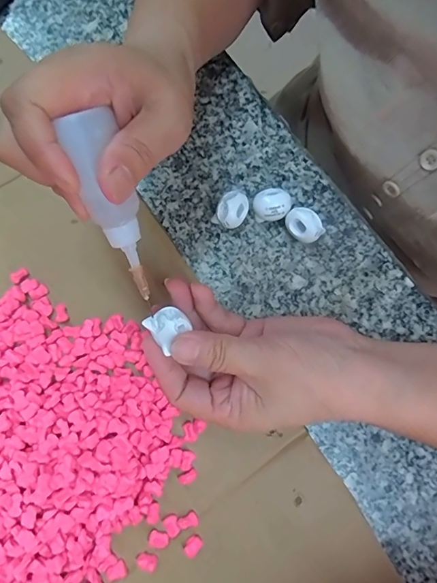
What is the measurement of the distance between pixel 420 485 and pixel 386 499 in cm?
2.3

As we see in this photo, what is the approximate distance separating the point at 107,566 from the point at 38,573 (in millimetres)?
38

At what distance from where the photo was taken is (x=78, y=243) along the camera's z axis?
290 mm

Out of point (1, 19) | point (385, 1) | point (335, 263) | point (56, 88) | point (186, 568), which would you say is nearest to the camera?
point (56, 88)

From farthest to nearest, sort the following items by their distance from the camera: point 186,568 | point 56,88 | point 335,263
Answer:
1. point 335,263
2. point 186,568
3. point 56,88

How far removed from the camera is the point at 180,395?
236 mm

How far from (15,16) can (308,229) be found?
29.7 cm

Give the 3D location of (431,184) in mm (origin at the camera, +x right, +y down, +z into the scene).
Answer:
(129, -65, 253)

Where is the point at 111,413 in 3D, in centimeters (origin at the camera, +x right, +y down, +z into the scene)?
(-6.5, 7.4, 25.0)

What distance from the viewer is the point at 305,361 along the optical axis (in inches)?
8.57

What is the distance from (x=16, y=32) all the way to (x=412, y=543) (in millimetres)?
467

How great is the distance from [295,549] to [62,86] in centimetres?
27.7

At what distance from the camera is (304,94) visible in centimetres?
46.0

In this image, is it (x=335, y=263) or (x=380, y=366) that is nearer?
(x=380, y=366)

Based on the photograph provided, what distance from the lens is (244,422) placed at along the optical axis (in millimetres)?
228

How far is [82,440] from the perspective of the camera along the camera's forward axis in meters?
0.240

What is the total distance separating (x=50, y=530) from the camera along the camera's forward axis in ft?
0.751

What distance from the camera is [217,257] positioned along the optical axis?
11.59 inches

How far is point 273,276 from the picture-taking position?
0.291 meters

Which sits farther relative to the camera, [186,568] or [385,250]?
[385,250]

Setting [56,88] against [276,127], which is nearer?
[56,88]

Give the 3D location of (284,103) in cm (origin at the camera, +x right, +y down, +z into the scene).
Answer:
(7.5, -21.3, 47.3)

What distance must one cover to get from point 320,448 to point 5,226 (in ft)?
0.862
